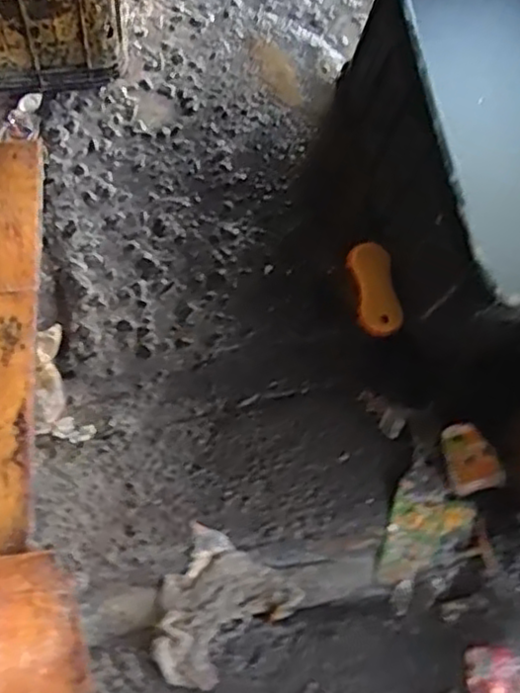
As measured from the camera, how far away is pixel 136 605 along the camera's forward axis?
1.050 m

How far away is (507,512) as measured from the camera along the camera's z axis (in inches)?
43.84

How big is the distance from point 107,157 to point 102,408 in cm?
46.3

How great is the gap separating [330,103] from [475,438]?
634 mm

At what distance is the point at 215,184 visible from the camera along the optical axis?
1228 mm

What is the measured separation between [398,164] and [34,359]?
2.246 ft

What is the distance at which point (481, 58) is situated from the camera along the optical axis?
1.208 metres

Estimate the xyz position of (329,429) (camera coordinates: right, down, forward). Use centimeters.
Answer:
(9.9, 12.4, 114.0)

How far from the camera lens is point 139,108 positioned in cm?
124.4

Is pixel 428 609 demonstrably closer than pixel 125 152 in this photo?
Yes

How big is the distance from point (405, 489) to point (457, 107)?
657 millimetres

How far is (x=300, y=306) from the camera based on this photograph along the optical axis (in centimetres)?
117.7

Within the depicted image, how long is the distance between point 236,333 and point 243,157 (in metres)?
0.337

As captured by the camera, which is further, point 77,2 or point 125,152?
point 125,152

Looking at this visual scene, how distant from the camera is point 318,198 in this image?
1.236 meters

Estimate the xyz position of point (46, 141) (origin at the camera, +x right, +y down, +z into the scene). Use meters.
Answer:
(-0.398, -0.383, 1.195)

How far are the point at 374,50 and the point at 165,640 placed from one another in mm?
958

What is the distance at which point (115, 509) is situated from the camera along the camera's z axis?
3.457 ft

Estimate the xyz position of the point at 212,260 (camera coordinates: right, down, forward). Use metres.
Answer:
(-0.090, -0.155, 1.189)

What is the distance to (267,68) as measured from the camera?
1.284m
